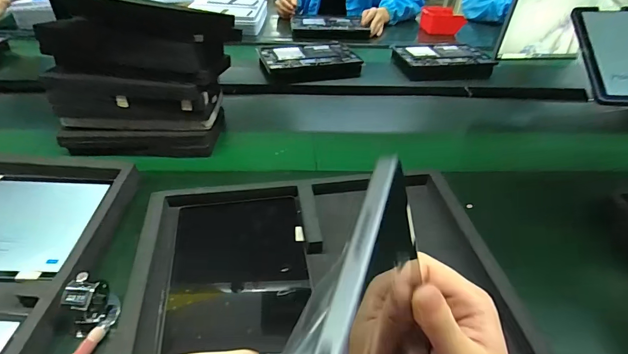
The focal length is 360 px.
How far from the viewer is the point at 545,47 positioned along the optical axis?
0.876m

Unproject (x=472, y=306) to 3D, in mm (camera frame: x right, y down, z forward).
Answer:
(91, 74, 207)

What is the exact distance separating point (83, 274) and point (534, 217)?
29.63 inches

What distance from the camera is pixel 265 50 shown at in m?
1.046

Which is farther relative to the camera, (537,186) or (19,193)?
(537,186)

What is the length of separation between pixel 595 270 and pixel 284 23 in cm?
129.0

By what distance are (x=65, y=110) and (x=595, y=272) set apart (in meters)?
0.860

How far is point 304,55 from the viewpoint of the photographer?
39.73 inches

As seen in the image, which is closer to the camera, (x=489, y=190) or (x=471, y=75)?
(x=489, y=190)

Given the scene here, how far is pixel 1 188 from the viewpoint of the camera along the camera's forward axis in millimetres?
517

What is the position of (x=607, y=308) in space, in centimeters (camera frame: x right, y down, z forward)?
(41.2, 18.4, 50.5)

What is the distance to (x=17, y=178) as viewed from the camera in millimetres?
530

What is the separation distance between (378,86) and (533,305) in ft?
2.082

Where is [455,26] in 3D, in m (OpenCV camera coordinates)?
(0.533, -0.567, 1.344)

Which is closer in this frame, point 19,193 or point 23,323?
point 23,323

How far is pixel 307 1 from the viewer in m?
1.609

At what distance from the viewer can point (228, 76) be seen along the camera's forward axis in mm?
1180

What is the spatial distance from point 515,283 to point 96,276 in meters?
0.725

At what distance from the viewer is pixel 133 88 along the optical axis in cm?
56.9

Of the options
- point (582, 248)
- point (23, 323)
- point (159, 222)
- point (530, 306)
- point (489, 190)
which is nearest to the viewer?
point (23, 323)

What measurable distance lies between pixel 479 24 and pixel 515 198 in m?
1.155

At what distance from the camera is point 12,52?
3.500ft

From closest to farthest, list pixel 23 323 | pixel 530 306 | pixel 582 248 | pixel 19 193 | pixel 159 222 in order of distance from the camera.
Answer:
pixel 23 323 → pixel 159 222 → pixel 19 193 → pixel 582 248 → pixel 530 306
